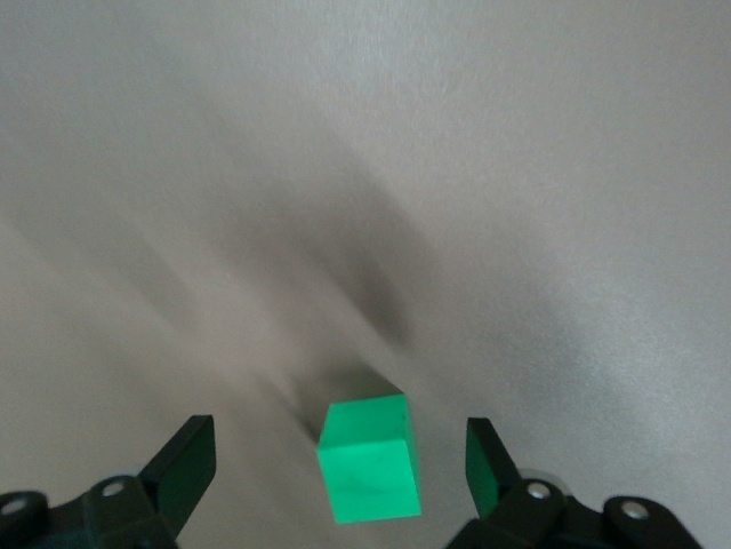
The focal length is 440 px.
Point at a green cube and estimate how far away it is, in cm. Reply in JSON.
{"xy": [367, 451], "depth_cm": 14.6}
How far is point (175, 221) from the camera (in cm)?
17.1
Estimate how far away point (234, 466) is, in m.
0.193
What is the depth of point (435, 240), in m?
0.164
